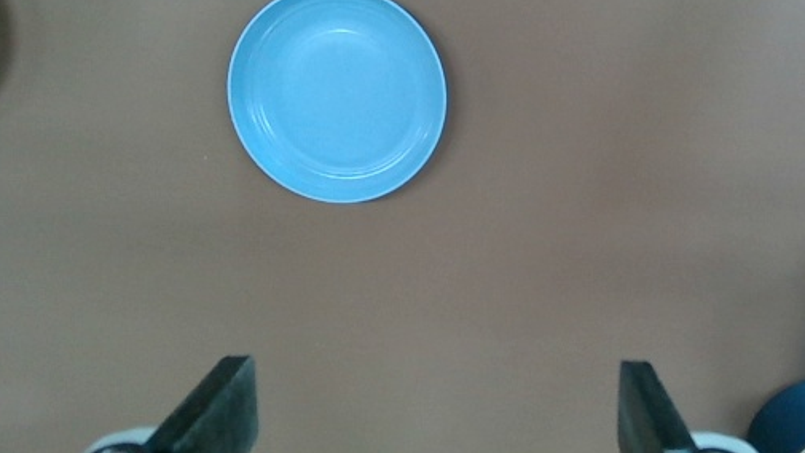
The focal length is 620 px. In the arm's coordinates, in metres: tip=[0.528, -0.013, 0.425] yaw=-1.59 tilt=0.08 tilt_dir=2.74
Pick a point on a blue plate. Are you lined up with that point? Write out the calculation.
Blue plate: pixel (337, 77)
Going straight down, the gripper lands at: (481, 127)
Offset right in the image: about -0.133 m
Offset up in the image: about 0.050 m
Image right, in the arm's axes = (cos(yaw), sin(yaw)) = (cos(-1.59), sin(-1.59)) = (-0.019, -1.000)
Image up, in the arm's axes = (-sin(yaw), cos(yaw)) = (1.000, -0.019)
Move = offset right * image right + offset up * image up = -0.133 * (-0.019, -1.000) + 0.050 * (1.000, -0.019) = (0.053, 0.132) m
New position = tip + move = (0.528, -0.013) + (0.053, 0.132) = (0.581, 0.119) m
Distance to move = sqrt(0.053^2 + 0.132^2) = 0.142 m
Lined up (within 0.02 m)? 0.142 >= 0.02, so no
